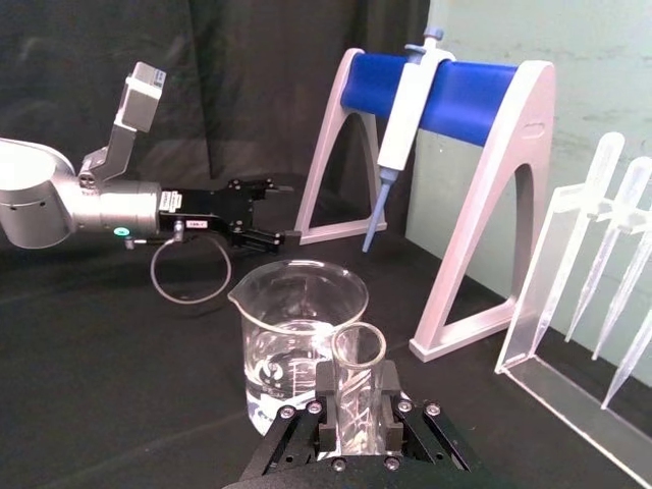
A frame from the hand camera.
**I need to know if the spot at pixel (211, 99) is closer than 110 cm to the camera. Reply YES or NO.**
YES

**In this picture, how far from the camera is the spot at pixel (253, 59)? Roughly is fine. Reply in plain English.**
Roughly 80 cm.

**Which is at a greater distance from the camera, the spot at pixel (62, 194) or the spot at pixel (294, 34)? Reply in plain English.**
The more distant is the spot at pixel (294, 34).

